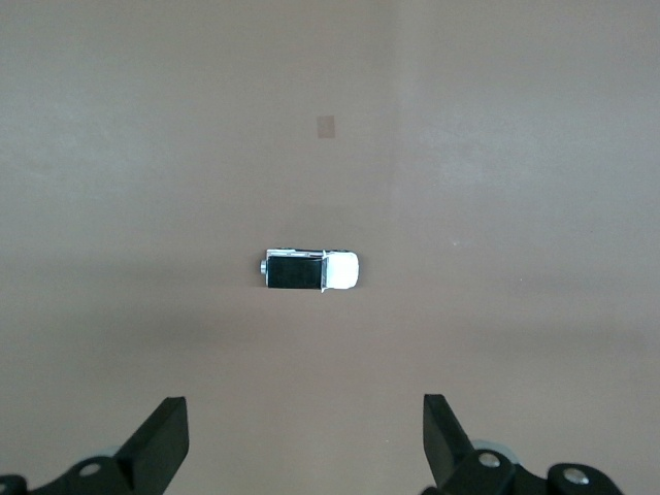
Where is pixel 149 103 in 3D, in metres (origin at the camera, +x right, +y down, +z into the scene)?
(-0.248, -0.200, 0.534)

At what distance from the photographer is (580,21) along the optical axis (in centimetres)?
55.2

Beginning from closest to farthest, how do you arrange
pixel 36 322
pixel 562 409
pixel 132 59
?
pixel 132 59, pixel 36 322, pixel 562 409

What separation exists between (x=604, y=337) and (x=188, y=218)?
0.648m

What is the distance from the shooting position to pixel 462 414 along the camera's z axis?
61.3 centimetres

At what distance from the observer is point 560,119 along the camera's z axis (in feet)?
1.859

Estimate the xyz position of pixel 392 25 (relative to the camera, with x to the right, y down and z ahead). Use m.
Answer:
(0.080, -0.308, 0.539)

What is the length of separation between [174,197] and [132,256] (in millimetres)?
103

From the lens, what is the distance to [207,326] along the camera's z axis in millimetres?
576

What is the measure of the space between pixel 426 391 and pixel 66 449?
1.780 feet

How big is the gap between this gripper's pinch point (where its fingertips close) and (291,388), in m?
0.455

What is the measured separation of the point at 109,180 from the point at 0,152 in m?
0.145

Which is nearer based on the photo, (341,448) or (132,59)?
(132,59)

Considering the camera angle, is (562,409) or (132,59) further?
(562,409)

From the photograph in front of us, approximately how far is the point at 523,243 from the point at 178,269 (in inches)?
19.67

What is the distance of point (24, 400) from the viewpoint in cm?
57.4

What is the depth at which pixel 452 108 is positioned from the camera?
1.827 feet

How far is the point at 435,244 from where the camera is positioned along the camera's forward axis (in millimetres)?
579

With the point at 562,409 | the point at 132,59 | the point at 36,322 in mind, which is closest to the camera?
the point at 132,59

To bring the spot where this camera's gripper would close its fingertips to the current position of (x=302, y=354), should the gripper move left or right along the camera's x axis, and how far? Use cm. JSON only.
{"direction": "left", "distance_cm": 3.5}

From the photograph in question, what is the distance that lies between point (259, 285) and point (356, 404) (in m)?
0.233

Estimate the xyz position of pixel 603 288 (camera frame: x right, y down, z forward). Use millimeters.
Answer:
(410, 55, 600)

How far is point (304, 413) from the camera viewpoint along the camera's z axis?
60.0 centimetres

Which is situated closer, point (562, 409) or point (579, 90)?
point (579, 90)

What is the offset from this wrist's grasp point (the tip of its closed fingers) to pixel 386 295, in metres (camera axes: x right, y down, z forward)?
(0.088, 0.001, 0.421)

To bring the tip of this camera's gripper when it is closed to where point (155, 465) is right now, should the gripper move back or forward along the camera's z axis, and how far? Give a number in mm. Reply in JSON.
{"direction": "back", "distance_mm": 40}

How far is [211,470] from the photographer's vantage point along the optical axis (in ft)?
1.980
